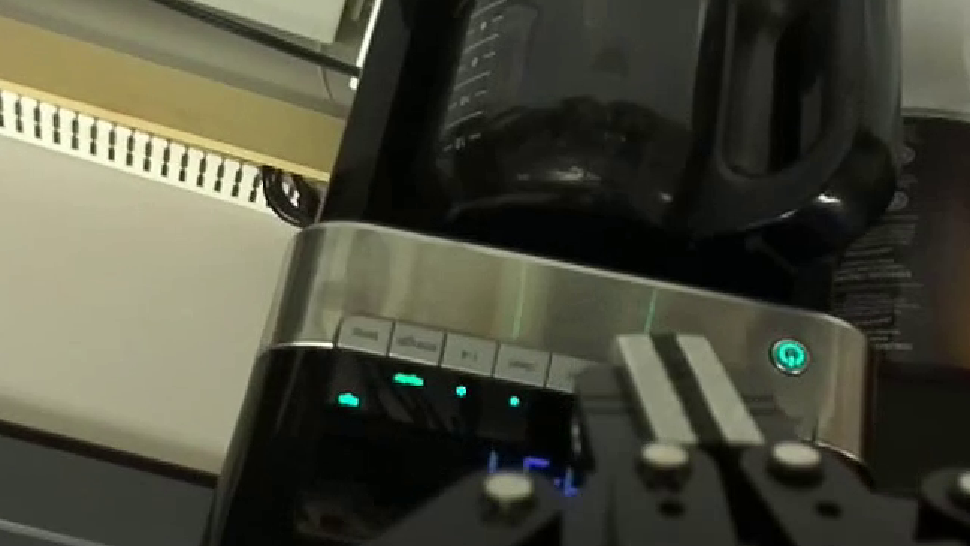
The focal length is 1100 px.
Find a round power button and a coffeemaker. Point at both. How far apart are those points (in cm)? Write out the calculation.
Round power button: at (785, 355), depth ≈ 33.2 cm
Coffeemaker: at (619, 148), depth ≈ 38.5 cm
Gap across the image ≈ 8.2 cm
Depth gap = 38.5 − 33.2 = 5.3 cm
Distance = √(gap across the image² + depth gap²) = √(8.2² + 5.3²) = 9.8 cm
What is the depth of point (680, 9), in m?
0.411
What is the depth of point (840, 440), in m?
0.323
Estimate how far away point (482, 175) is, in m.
0.396
